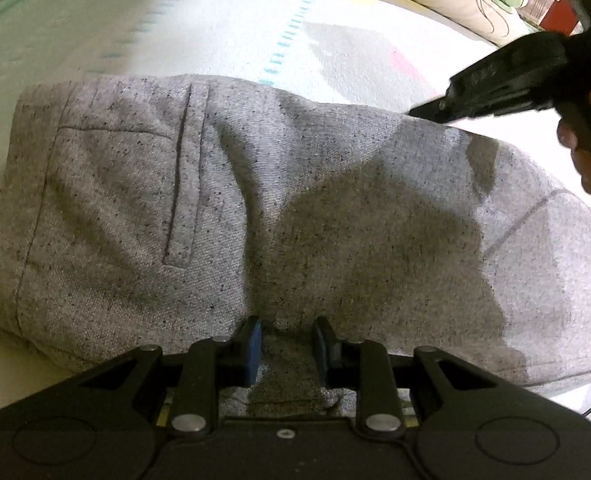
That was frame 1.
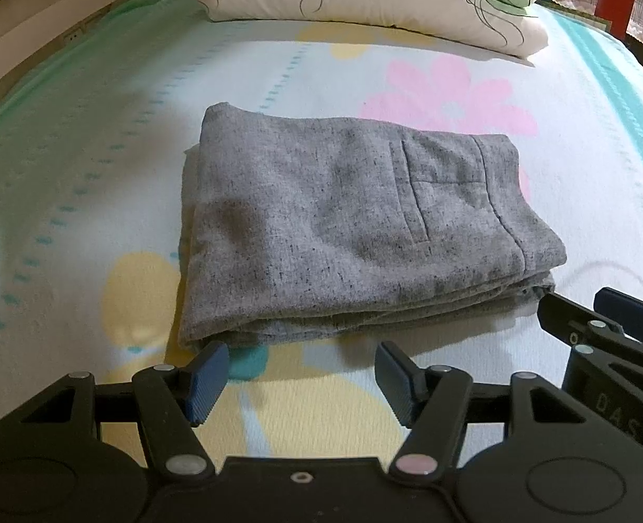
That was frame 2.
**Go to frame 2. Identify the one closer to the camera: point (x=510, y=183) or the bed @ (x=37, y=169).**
I'd say point (x=510, y=183).

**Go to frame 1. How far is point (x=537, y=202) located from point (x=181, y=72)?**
About 27.7 centimeters apart.

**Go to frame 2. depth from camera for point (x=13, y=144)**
The camera is 40.3 centimeters from point (x=13, y=144).

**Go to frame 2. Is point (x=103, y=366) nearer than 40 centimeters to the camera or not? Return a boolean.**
true

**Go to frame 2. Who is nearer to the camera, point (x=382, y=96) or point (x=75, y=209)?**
Point (x=75, y=209), by the look of it.

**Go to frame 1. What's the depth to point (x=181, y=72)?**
About 22.6 centimeters.

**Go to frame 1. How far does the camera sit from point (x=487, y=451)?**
That's 4.5 centimeters.

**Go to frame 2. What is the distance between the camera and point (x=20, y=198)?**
That's 33.3 centimeters.

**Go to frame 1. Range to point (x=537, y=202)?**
The camera is 17.5 centimeters from point (x=537, y=202).

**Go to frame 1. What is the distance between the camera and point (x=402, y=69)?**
About 30.3 centimeters.

